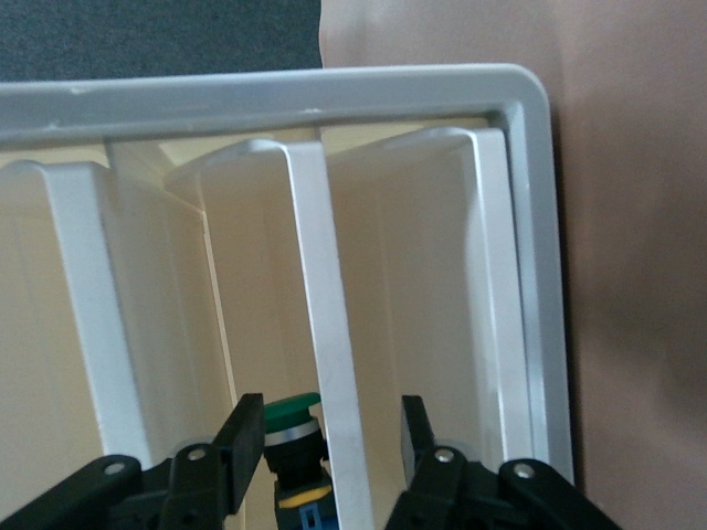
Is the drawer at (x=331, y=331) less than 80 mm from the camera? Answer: No.
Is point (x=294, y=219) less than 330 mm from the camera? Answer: Yes.
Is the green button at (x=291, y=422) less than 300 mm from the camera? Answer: Yes.
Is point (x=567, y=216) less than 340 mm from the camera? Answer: Yes.
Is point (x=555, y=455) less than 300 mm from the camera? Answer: Yes.
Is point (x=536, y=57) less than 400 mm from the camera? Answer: Yes.
